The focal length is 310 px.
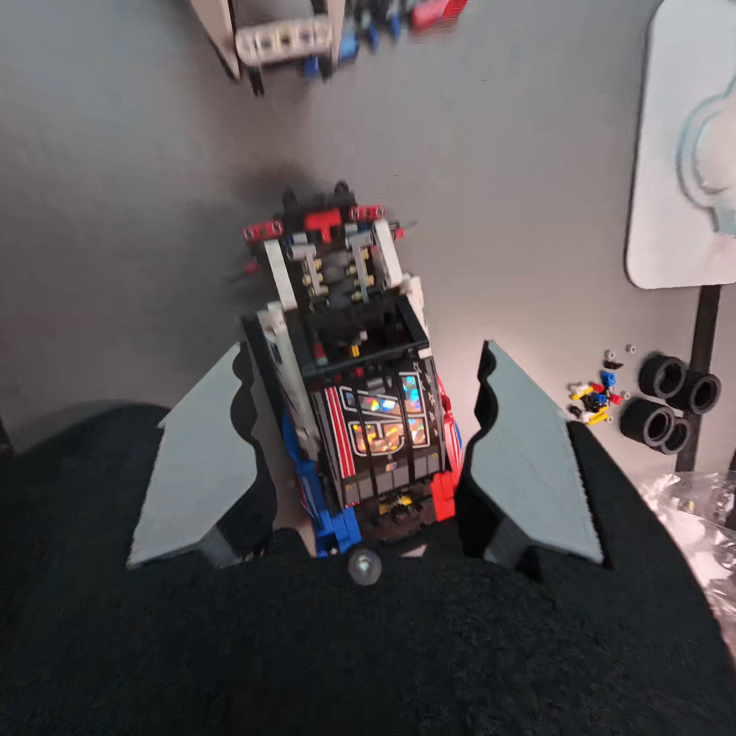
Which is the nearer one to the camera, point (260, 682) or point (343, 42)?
point (260, 682)

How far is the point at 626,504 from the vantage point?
2.59 inches

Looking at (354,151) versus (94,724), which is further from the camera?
(354,151)

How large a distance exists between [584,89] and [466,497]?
332mm

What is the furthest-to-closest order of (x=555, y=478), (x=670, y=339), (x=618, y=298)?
(x=670, y=339) → (x=618, y=298) → (x=555, y=478)

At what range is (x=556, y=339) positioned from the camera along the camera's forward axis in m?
0.279

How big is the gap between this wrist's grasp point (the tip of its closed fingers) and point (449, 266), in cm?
12.5

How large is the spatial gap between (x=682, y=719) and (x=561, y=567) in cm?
1.9

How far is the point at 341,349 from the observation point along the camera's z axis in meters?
0.184

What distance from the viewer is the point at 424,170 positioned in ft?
0.727

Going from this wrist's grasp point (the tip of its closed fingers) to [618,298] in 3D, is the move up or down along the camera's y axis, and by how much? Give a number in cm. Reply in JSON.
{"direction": "up", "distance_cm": 5.0}

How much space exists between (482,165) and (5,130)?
0.940ft

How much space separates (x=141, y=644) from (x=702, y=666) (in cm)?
8.0

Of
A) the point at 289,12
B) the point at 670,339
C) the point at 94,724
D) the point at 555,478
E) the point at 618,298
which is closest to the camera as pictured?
the point at 94,724

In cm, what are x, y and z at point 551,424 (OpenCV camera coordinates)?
(5.1, 1.6, 8.6)

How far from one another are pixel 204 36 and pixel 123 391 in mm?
215

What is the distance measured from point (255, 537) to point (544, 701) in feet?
0.192

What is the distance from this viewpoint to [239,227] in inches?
7.83

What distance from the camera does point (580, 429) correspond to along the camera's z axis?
3.33 inches

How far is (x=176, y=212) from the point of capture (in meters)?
0.189

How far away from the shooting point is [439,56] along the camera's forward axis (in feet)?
0.689

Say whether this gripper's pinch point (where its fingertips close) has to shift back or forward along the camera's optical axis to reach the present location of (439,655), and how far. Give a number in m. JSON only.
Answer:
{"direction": "back", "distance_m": 0.110}

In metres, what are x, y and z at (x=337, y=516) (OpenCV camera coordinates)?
(-0.020, 0.096, 0.199)

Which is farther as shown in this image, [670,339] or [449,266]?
[670,339]

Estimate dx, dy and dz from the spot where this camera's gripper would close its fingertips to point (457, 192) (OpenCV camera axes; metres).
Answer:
(0.066, -0.116, 0.078)

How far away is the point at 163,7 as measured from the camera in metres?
0.170

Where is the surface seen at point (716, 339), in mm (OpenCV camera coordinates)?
(375, -31, 332)
